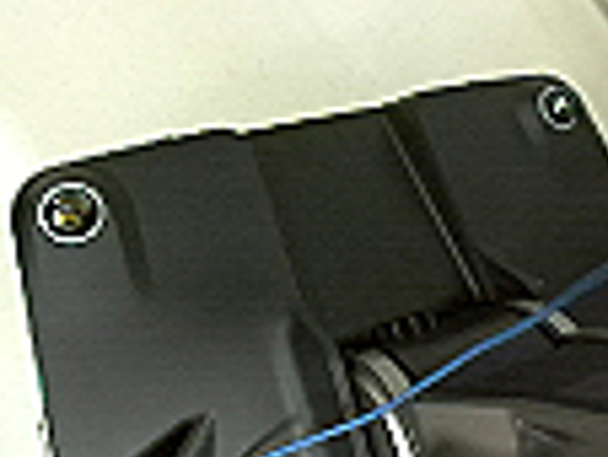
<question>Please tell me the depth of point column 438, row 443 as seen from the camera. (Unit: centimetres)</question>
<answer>33.1 centimetres</answer>
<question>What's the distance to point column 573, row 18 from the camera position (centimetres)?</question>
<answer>108.7 centimetres</answer>
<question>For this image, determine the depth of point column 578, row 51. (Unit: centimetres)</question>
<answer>106.8 centimetres</answer>
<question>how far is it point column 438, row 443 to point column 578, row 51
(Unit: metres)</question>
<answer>1.033 metres</answer>
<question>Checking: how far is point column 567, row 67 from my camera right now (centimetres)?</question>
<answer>104.7 centimetres</answer>
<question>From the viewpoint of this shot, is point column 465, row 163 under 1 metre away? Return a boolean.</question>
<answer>True</answer>
